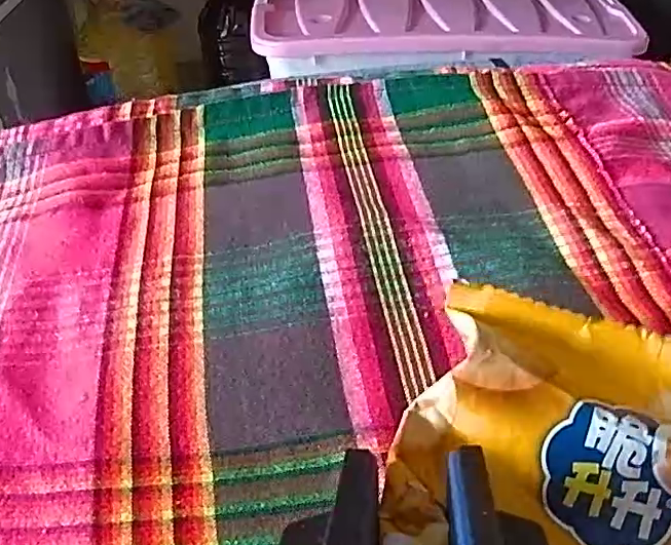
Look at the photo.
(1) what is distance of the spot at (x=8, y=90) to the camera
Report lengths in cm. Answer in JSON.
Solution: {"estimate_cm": 85.8}
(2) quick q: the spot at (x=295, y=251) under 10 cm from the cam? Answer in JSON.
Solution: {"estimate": false}
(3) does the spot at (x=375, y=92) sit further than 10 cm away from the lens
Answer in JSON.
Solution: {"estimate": true}
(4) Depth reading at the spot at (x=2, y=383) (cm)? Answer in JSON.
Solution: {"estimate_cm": 16.5}
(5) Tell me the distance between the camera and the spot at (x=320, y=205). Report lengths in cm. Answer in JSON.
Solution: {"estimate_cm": 20.8}
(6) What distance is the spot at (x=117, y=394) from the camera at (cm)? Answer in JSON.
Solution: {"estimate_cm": 16.1}
